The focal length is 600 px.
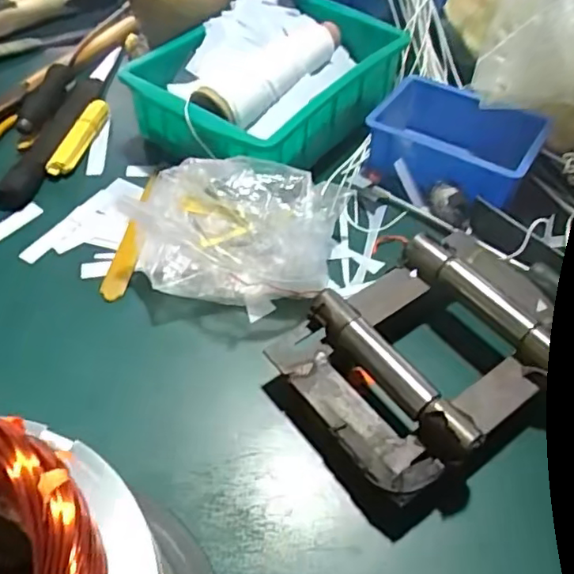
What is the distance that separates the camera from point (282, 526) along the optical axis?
1.174 ft

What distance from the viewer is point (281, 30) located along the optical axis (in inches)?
23.00

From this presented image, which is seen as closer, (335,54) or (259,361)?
(259,361)

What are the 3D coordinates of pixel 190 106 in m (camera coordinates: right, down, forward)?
(-0.080, -0.150, 0.496)

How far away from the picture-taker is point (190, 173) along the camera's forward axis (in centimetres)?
43.0

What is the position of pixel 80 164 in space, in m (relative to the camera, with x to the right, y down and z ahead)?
(-0.194, -0.115, 0.558)

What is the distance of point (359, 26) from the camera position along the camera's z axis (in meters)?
0.596

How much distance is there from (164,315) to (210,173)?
0.113m

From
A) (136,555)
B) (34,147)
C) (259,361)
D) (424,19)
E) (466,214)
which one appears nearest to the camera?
(136,555)

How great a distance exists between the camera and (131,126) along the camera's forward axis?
651 mm

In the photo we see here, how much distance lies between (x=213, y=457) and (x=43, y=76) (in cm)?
45.5

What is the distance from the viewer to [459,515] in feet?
1.184

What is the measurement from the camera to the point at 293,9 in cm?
61.6

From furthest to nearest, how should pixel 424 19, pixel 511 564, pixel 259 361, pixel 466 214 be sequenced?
pixel 424 19 → pixel 466 214 → pixel 259 361 → pixel 511 564

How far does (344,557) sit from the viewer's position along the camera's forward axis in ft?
1.140

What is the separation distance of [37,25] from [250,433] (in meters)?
0.578

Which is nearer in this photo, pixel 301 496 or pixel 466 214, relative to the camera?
pixel 301 496

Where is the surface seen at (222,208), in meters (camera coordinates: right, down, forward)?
(-0.046, -0.056, 0.425)

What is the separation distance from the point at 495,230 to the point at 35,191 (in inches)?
15.86

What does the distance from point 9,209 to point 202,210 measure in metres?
0.200

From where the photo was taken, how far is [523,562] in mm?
343

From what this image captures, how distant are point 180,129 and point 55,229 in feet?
0.466
